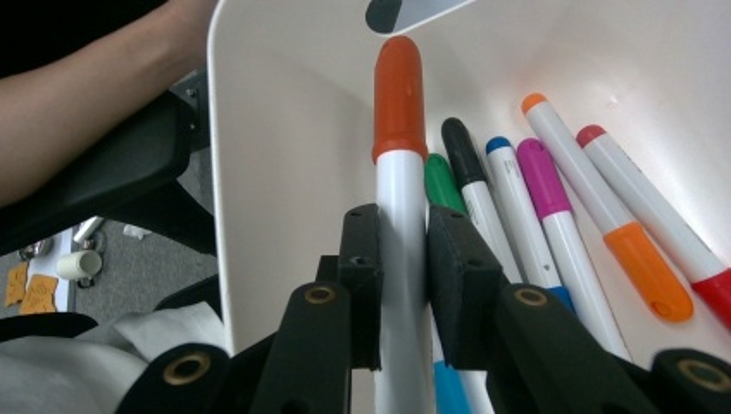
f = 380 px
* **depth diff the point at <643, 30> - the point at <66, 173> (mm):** -127
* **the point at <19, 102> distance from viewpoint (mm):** 273
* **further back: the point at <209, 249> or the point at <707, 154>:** point at <209, 249>
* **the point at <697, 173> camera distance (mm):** 180
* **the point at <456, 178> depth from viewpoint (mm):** 217
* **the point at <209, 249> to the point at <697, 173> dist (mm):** 497
